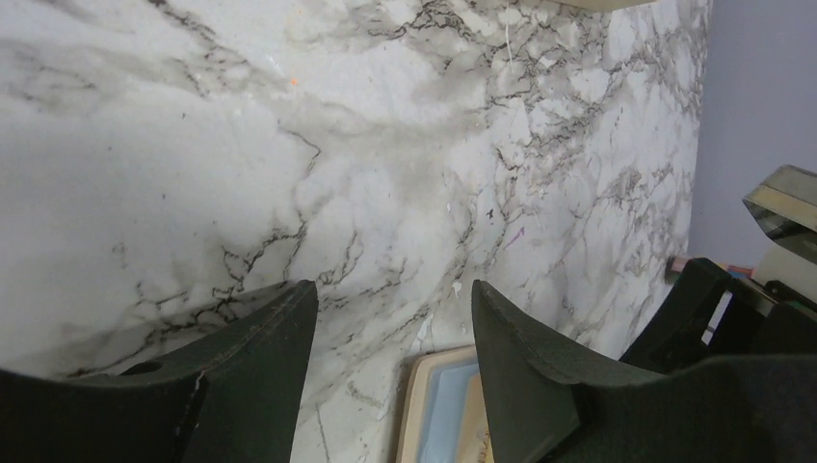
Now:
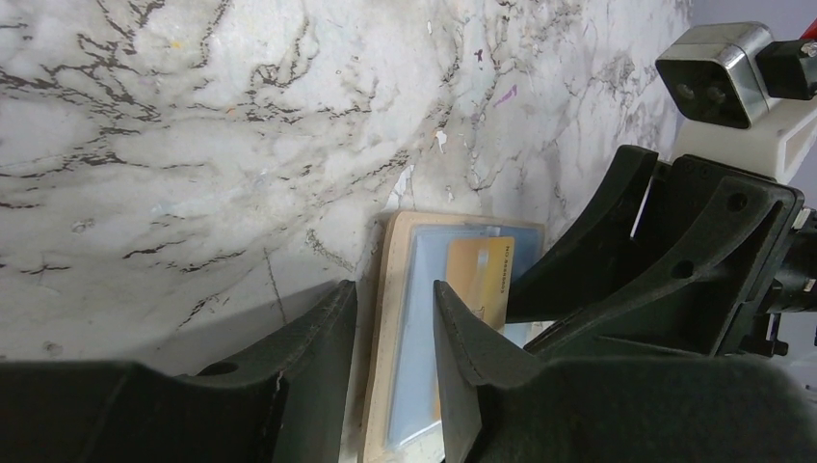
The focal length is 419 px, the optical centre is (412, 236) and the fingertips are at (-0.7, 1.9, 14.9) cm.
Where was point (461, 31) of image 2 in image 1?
[475, 201]
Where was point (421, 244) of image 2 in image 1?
[438, 381]
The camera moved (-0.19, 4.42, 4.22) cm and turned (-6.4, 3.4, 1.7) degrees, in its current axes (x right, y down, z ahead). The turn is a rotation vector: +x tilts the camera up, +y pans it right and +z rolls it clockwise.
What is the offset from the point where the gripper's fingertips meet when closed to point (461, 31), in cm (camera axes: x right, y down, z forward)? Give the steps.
Same point in image 1: (475, 201)
Lens distortion: small
Corrected for the turn = (475, 201) rotated by (6.4, -3.4, -1.7) degrees = (449, 152)
Shift in y = 152 - 31 = 121 px
Pixels from centre = 152 - 236 = -84 px
Depth = (focal length * move down - pixels from centre * move ahead) / shift = (419 * 4.42 - (-84) * 4.22) / 121 = (1851.98 - (-354.48)) / 121 = 2206.46 / 121 = 18.2 cm
Right of the camera = (x - centre x) * depth / focal length = (461 - 412) * 18.2 / 419 = 2.1 cm
Down from the camera = (y - centre y) * depth / focal length = (31 - 236) * 18.2 / 419 = -8.9 cm
Offset = (right, down, depth) - fingertips = (2.1, -8.9, 18.2) - (-0.7, 1.9, 14.9) = (2.8, -10.8, 3.3) cm
Between the fingers? no
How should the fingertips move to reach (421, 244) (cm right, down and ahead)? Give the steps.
Same point in image 1: (438, 381)
Lens distortion: small
Corrected for the turn = (438, 381) rotated by (6.4, -3.4, -1.7) degrees = (416, 330)
Shift in y = 330 - 244 = 86 px
Pixels from centre = 330 - 236 = 94 px
Depth = (focal length * move down - pixels from centre * move ahead) / shift = (419 * 4.42 - 94 * 4.22) / 86 = (1851.98 - 396.68) / 86 = 1455.3 / 86 = 16.9 cm
Right of the camera = (x - centre x) * depth / focal length = (421 - 412) * 16.9 / 419 = 0.4 cm
Down from the camera = (y - centre y) * depth / focal length = (244 - 236) * 16.9 / 419 = 0.3 cm
Offset = (right, down, depth) - fingertips = (0.4, 0.3, 16.9) - (-0.7, 1.9, 14.9) = (1.1, -1.6, 2.0) cm
Between the fingers? no
